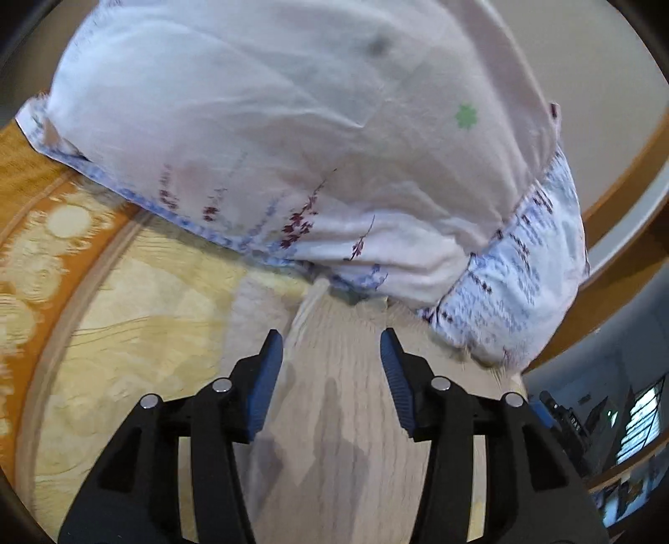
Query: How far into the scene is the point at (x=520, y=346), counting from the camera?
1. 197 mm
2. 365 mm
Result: 2
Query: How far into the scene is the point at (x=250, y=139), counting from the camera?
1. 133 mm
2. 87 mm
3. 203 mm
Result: 1
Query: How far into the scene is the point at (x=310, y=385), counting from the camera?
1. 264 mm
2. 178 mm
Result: 2
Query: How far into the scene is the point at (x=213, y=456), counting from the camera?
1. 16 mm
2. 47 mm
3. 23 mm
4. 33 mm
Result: 2
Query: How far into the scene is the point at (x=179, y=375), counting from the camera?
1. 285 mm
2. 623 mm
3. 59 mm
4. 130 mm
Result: 4
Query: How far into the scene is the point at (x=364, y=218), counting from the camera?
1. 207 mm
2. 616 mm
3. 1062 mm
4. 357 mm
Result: 1
